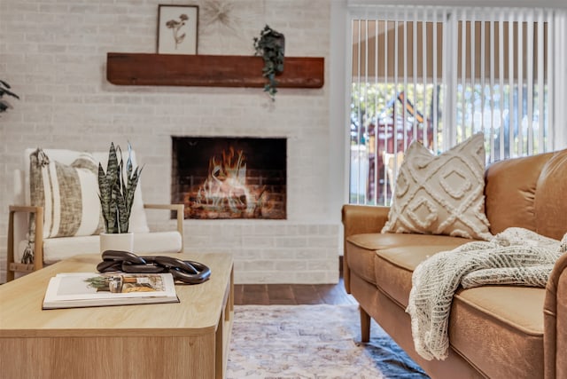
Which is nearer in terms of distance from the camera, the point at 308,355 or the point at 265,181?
the point at 308,355

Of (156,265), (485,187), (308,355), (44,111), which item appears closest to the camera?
(156,265)

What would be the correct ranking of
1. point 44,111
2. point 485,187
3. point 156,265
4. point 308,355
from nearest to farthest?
point 156,265
point 308,355
point 485,187
point 44,111

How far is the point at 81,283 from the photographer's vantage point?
4.35 ft

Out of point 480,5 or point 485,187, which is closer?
point 485,187

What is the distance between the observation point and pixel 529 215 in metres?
2.08

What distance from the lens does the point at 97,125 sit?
4059 millimetres

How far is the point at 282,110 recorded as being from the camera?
4125 millimetres

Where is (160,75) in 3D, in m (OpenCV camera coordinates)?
(-0.98, -0.90, 3.96)

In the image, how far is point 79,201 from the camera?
297 centimetres

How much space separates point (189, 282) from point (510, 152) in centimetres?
392

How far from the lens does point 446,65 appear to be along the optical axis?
14.8ft

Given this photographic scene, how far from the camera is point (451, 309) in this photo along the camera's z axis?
1.19 metres

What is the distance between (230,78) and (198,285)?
2.80m

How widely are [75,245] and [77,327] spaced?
6.16 feet

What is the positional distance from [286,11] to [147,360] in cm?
368

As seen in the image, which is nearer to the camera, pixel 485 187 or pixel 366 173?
pixel 485 187

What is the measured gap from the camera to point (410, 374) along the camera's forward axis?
184 centimetres

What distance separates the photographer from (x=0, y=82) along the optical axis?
393 centimetres

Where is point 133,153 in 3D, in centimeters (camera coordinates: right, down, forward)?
(-109, -26, 359)

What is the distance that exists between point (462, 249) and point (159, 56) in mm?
3210

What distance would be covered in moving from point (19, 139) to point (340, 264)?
2906 millimetres

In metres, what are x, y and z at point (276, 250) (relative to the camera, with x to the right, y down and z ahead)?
(-0.05, 0.48, 3.86)
